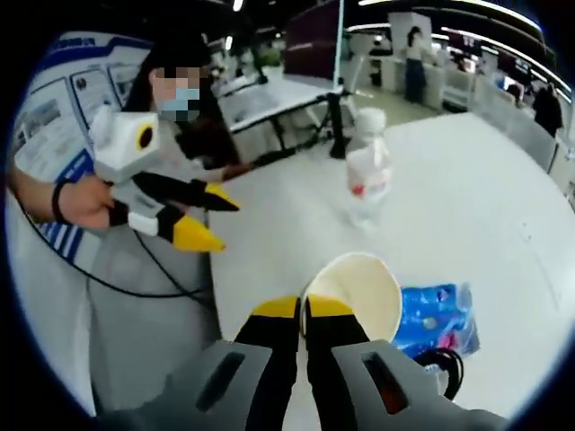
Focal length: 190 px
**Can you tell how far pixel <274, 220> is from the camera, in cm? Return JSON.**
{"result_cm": 33.0}

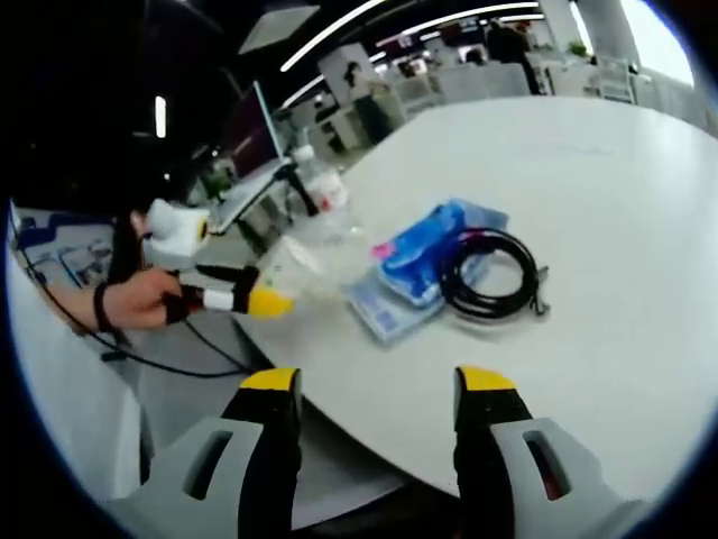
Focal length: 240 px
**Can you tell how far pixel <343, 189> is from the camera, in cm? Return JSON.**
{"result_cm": 38.5}

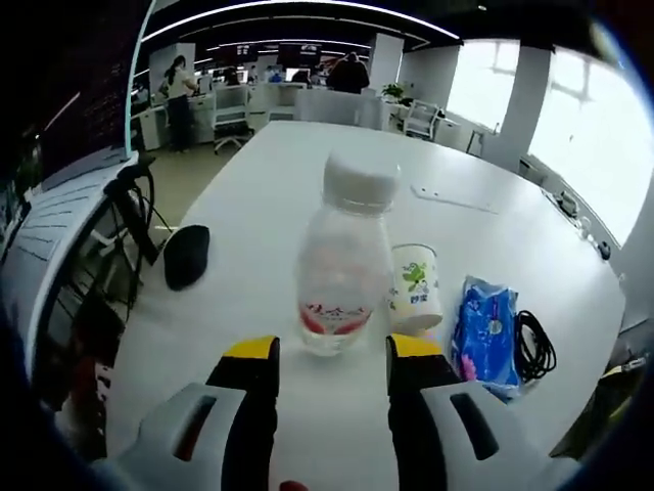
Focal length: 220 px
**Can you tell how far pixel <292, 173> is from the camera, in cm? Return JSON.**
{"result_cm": 44.0}

